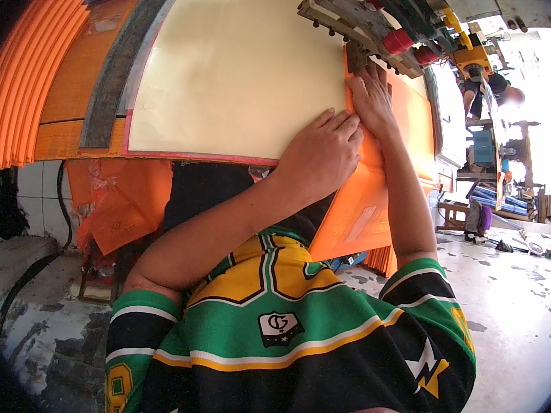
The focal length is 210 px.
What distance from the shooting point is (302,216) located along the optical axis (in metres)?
0.432

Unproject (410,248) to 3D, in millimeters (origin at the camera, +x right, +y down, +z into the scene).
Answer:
(245, 79, 324)

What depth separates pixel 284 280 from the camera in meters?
0.301

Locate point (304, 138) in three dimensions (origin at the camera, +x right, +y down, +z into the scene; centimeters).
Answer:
(3.7, -8.7, 25.9)

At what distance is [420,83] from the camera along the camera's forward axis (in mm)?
444

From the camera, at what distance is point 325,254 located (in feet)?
1.454

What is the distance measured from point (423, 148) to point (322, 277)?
0.424 meters

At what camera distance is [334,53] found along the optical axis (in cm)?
29.6

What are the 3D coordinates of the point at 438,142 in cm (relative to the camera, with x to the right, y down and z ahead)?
(45.7, -17.9, 44.6)

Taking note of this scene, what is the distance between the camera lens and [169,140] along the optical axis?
0.700ft

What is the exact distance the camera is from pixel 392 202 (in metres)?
0.348

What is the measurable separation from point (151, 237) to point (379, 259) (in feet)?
3.222

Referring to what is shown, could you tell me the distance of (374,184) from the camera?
35.6cm

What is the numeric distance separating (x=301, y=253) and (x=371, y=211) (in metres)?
0.176

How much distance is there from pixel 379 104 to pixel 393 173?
121 millimetres

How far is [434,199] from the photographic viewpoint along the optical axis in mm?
2149
